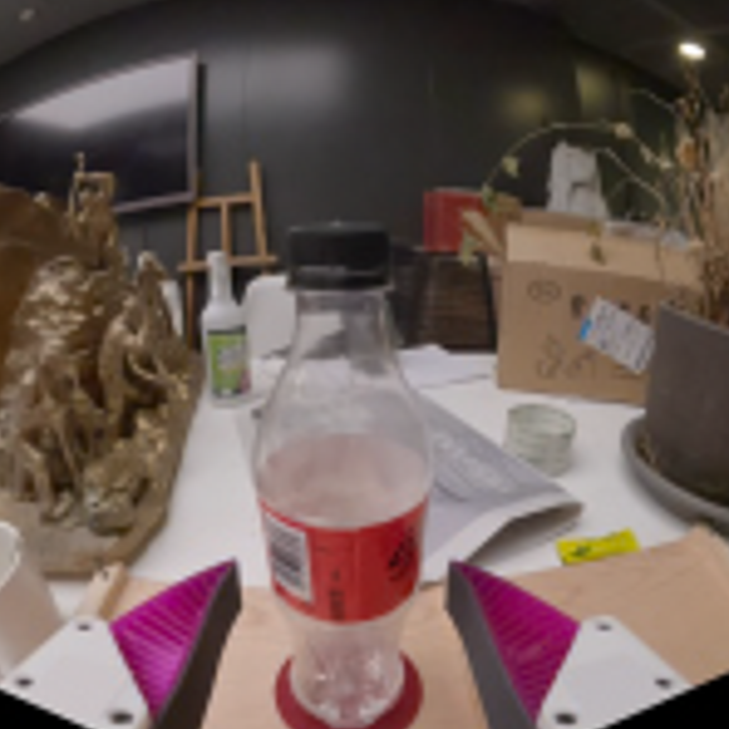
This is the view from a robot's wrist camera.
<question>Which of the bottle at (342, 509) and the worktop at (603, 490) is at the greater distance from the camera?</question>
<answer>The worktop is farther.</answer>
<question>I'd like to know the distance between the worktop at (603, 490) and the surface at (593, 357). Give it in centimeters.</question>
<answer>About 28.8 cm apart.</answer>
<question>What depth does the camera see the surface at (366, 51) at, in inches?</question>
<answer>Close to 74.7 in.</answer>
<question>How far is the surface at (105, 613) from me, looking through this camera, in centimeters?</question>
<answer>22.9 cm, roughly.</answer>
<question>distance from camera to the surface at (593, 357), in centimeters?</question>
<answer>Roughly 62.7 cm.</answer>
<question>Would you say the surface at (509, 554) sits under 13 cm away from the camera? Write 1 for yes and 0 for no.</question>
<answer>0</answer>
